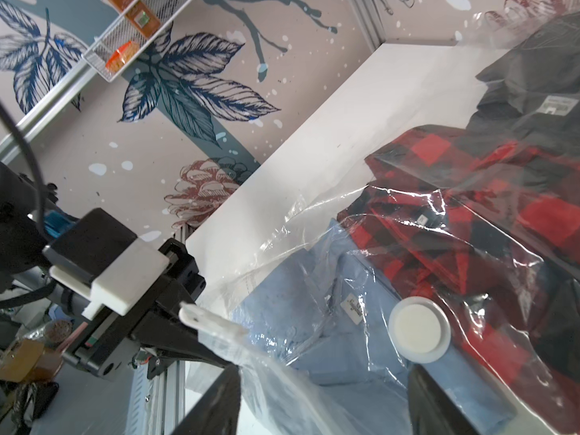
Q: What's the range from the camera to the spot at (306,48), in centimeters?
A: About 69.5 cm.
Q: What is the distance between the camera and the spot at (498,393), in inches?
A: 7.0 in, roughly.
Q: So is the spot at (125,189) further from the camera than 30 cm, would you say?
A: yes
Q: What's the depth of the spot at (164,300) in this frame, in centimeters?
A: It's roughly 20.5 cm from the lens.
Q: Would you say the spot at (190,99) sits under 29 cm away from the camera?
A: no
